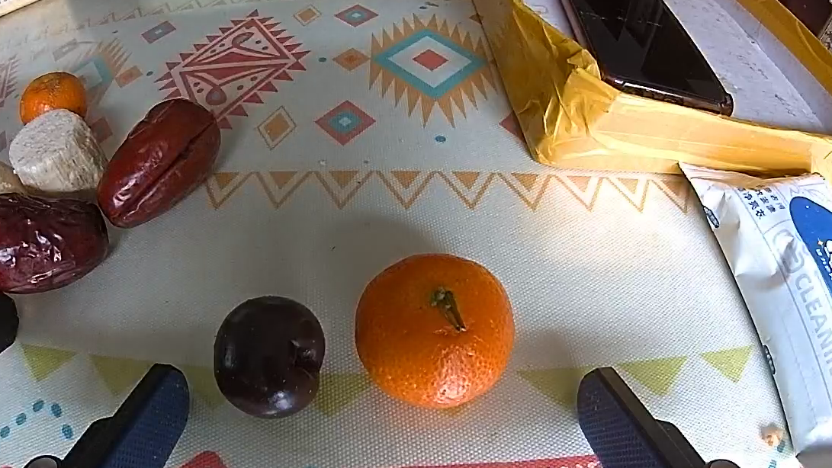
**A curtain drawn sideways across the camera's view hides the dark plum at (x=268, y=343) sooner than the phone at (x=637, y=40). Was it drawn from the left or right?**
left

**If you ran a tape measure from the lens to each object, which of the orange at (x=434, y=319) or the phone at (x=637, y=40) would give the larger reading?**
the phone

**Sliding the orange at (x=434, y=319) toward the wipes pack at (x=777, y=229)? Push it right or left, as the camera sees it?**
right

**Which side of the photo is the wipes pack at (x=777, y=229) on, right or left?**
right

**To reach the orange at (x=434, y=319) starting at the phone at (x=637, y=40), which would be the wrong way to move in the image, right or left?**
right

